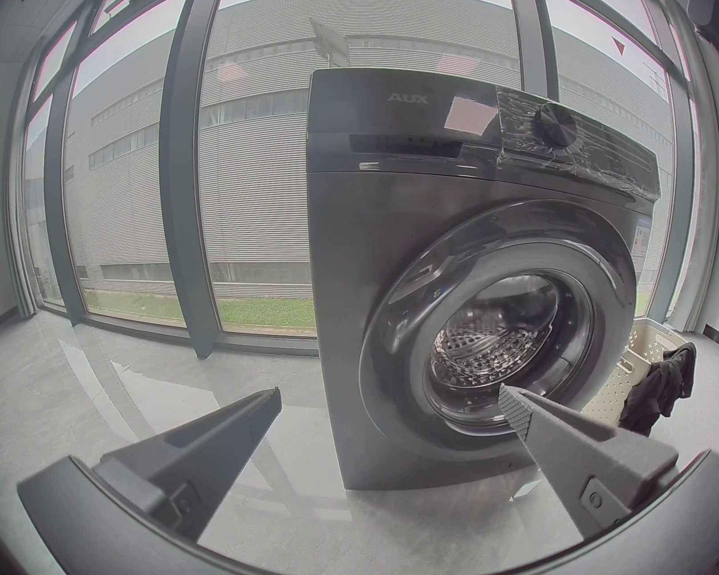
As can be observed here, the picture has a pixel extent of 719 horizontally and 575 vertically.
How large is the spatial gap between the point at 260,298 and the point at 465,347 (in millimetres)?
918

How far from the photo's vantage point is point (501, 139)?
193mm

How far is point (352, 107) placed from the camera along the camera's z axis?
0.198 metres

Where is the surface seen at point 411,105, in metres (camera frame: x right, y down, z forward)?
(0.049, -0.188, 0.194)

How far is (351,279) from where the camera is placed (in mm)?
275

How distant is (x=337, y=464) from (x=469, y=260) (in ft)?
2.163

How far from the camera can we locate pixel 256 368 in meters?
0.967

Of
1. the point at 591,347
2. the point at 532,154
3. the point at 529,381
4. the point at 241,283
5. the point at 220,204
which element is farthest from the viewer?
the point at 241,283

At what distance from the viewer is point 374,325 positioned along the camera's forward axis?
0.258 m

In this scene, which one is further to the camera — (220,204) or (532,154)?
(220,204)

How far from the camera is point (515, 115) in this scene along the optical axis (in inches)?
7.28

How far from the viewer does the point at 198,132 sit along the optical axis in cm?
76.8

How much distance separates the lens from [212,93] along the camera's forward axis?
0.707 m

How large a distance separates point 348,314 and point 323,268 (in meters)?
0.065

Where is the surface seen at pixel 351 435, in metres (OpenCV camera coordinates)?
(-0.019, 0.270, 0.385)

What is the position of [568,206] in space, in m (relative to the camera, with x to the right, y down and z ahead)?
(0.250, -0.097, 0.202)

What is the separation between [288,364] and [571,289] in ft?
3.388

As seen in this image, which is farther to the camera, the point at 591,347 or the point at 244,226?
the point at 244,226

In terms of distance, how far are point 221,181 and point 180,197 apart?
18.4 centimetres

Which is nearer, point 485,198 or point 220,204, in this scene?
point 485,198

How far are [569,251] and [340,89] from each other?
0.332 metres

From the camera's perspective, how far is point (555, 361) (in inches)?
13.48

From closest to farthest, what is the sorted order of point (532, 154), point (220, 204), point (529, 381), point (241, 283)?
point (532, 154) < point (529, 381) < point (220, 204) < point (241, 283)
